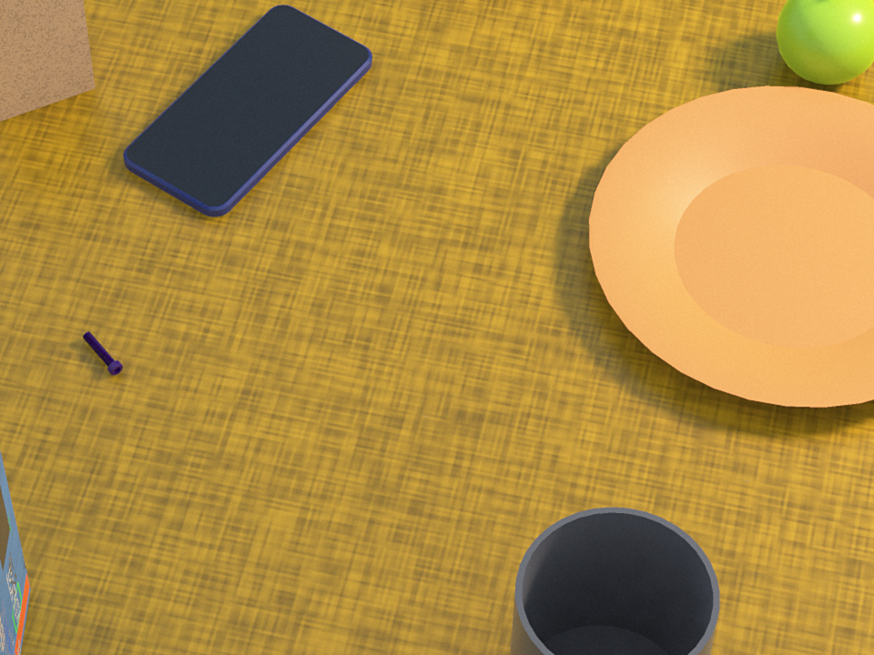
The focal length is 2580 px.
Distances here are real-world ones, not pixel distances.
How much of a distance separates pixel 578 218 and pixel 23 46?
31.8 centimetres

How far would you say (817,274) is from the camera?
1.386 metres

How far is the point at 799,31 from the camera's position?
4.718ft

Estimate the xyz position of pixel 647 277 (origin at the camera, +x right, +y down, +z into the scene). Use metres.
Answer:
(0.112, -0.026, 1.375)

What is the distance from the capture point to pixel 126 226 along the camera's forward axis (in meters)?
1.404

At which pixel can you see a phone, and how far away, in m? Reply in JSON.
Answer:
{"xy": [248, 110], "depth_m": 1.444}

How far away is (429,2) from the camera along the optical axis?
4.945 ft

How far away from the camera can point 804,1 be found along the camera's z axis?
56.76 inches

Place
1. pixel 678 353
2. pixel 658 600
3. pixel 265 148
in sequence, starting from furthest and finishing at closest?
pixel 265 148, pixel 678 353, pixel 658 600

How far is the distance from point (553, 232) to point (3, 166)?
0.307 metres

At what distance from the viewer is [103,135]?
1443 mm

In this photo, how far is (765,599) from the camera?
1.270 metres

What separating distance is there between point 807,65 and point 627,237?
15.4cm

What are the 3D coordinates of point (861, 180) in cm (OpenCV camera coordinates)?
(23.4, -8.1, 142.4)

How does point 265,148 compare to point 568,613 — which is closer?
point 568,613

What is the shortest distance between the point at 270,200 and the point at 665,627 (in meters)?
0.346

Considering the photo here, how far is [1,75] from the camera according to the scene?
1.419 metres

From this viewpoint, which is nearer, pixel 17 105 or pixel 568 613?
pixel 568 613
